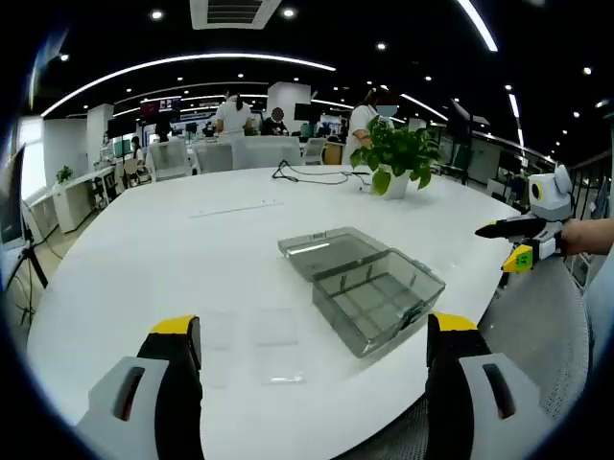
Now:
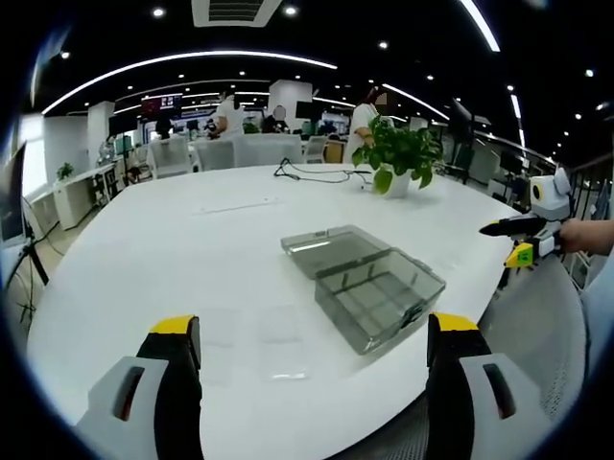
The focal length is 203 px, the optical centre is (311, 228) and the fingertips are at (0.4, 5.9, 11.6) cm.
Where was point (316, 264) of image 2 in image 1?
[313, 266]
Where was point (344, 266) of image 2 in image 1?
[343, 268]
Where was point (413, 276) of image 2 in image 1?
[411, 277]
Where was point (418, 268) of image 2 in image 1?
[417, 269]
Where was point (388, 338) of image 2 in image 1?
[386, 340]
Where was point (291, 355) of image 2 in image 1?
[288, 358]
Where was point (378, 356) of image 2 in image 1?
[377, 359]
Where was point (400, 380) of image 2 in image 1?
[399, 382]
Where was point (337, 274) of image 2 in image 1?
[335, 276]
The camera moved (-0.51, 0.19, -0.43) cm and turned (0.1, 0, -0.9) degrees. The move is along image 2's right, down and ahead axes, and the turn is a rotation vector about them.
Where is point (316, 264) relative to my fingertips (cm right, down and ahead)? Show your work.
Same point in image 1: (313, 266)
Lens distortion: small
Without the rotation = (313, 266) rotated by (-0.1, 0, 0.9) degrees = (312, 266)
Parallax in x = 312 - 316 = -4 px, too small to triangulate
Depth by eye ≈ 30.3 cm
Right of the camera = (x - centre x) * depth / focal length = (316 - 311) * 30.3 / 203 = 0.7 cm
Down from the camera = (y - centre y) * depth / focal length = (264 - 228) * 30.3 / 203 = 5.4 cm
From the fingertips = (right, down, depth) - fingertips = (0.7, 5.4, 30.3) - (0.4, 5.9, 11.6) = (0.3, -0.5, 18.7) cm
Between the fingers? no
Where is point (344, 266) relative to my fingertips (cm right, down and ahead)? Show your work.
Same point in image 1: (343, 268)
Lens distortion: small
Without the rotation = (343, 268) rotated by (-0.1, 0, 0.9) degrees = (342, 269)
Parallax in y = 269 - 266 = 3 px, too small to triangulate
Depth by eye ≈ 28.2 cm
Right of the camera ≈ 4.7 cm
Down from the camera ≈ 5.4 cm
From the fingertips = (right, down, depth) - fingertips = (4.7, 5.4, 28.2) - (0.4, 5.9, 11.6) = (4.3, -0.5, 16.6) cm
Between the fingers? no
